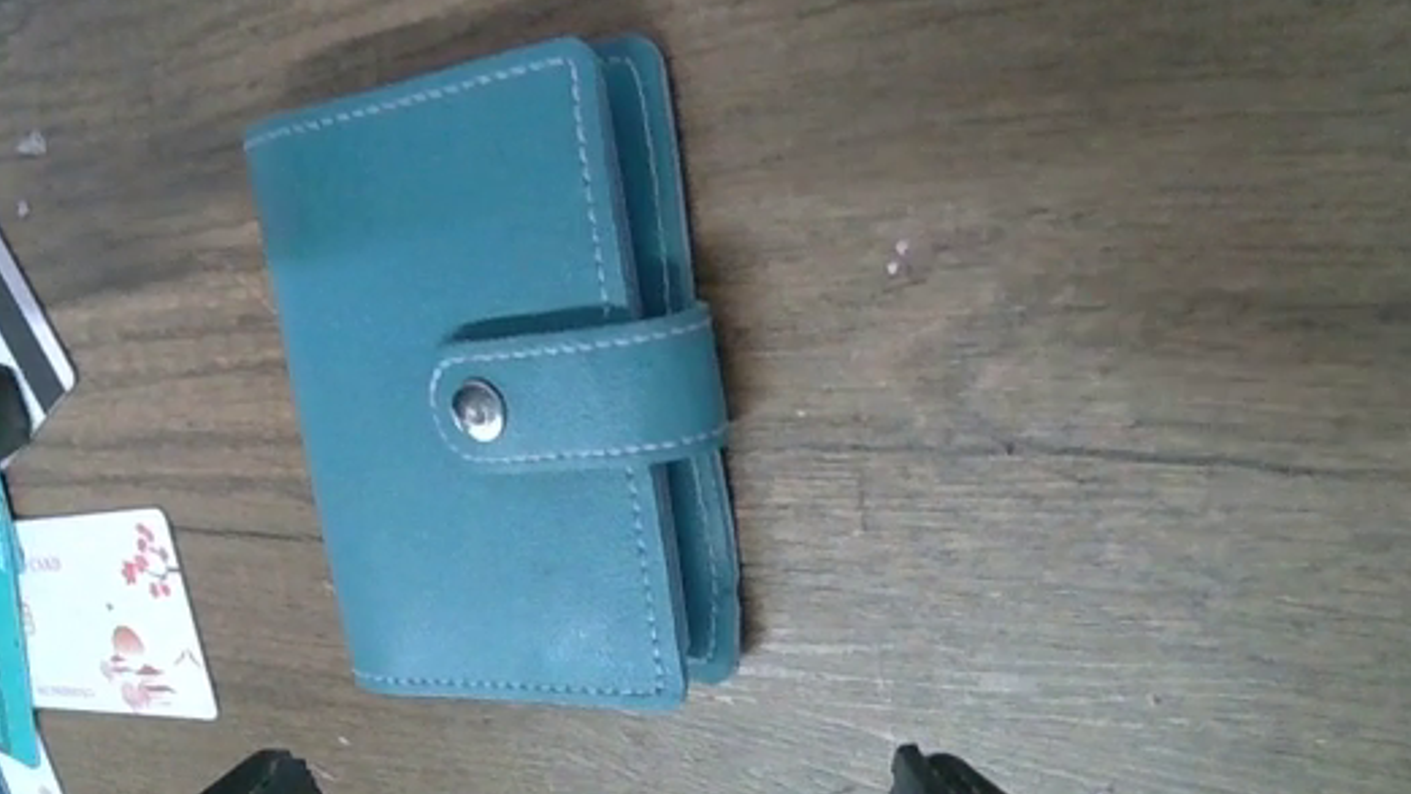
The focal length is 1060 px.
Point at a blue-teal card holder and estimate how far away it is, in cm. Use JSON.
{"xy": [499, 331], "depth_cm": 16.6}
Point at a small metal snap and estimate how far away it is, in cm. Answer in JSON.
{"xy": [475, 405], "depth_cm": 16.6}
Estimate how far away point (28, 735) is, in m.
0.304
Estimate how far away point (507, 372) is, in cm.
16.2
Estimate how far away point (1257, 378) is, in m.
0.132
